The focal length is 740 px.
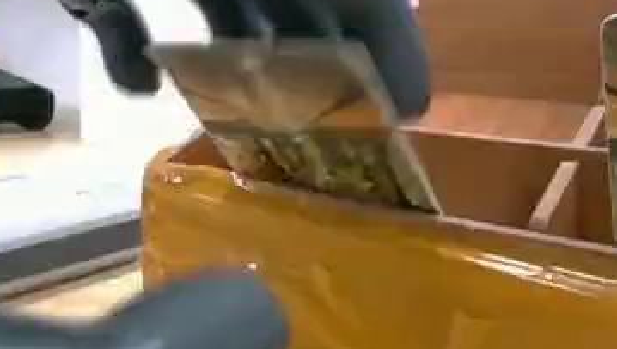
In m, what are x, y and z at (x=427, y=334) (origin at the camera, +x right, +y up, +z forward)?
(0.023, -0.030, 0.147)

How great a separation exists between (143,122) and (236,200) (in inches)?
19.27

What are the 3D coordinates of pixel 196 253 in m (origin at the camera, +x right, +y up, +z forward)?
(-0.027, -0.019, 0.181)

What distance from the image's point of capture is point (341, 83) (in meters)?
0.137

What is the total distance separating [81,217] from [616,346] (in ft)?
0.708

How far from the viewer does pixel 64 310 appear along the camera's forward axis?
26.7 centimetres

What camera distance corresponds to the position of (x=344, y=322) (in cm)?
15.8

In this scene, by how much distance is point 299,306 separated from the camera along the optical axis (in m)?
0.164

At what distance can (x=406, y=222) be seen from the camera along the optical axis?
0.486 ft

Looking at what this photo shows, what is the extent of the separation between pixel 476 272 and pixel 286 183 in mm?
48

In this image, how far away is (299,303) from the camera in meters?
0.164

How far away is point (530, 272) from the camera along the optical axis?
0.136 meters

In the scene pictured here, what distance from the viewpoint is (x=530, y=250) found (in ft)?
0.447

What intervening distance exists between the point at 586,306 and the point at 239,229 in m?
0.076

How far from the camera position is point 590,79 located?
10.30 inches

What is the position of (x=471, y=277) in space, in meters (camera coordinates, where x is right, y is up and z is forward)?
(0.030, -0.019, 0.141)

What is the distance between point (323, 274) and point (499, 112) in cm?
13.4

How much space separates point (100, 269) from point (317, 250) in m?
0.168
